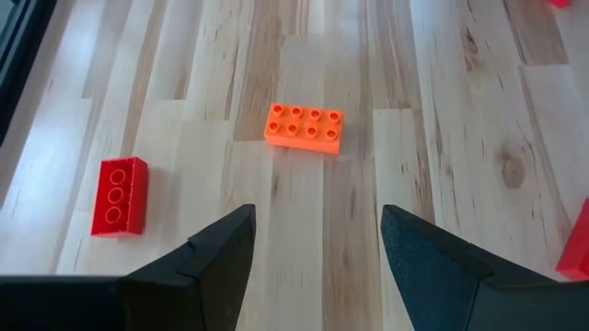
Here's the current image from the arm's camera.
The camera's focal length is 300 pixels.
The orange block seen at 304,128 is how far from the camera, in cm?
About 24.8cm.
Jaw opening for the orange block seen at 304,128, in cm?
Probably around 3.5cm.
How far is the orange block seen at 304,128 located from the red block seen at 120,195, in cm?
Around 16.4cm, point to point.
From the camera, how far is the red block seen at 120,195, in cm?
It's roughly 24.8cm from the lens.
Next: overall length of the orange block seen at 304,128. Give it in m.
My estimate is 0.063m.
